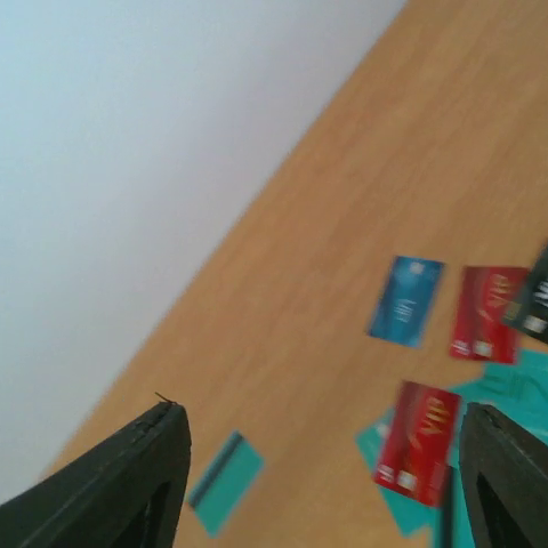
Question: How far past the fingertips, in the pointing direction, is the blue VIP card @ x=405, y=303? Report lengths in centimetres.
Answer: About 29.0cm along the axis.

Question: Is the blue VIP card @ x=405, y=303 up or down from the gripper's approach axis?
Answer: Shift down.

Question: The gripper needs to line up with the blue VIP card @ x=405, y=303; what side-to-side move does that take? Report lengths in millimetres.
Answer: About 72mm right, I think.

